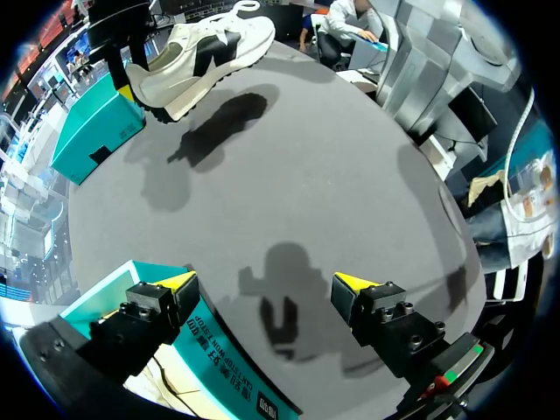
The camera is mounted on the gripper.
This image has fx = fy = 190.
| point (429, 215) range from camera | 12.3 in. |
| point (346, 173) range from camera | 13.3 in. |
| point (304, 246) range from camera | 11.6 in. |
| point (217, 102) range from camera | 15.8 in. |
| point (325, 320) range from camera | 10.0 in. |
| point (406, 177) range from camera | 13.4 in. |
